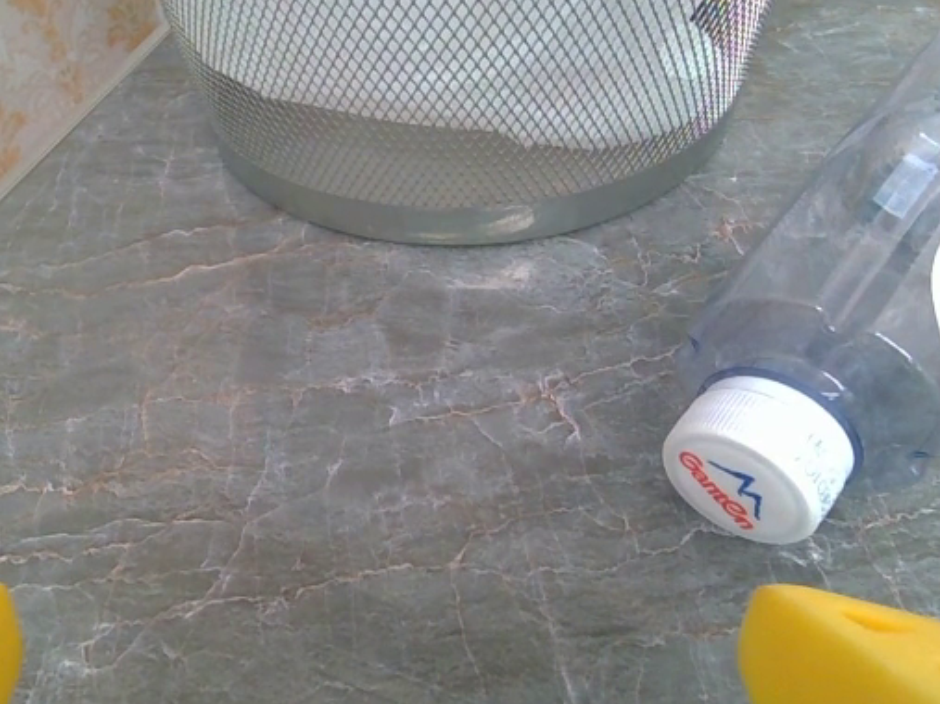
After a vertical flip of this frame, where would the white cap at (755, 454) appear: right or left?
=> Right
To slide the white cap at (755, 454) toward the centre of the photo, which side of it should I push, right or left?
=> Right
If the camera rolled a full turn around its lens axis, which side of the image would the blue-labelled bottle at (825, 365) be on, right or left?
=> Right
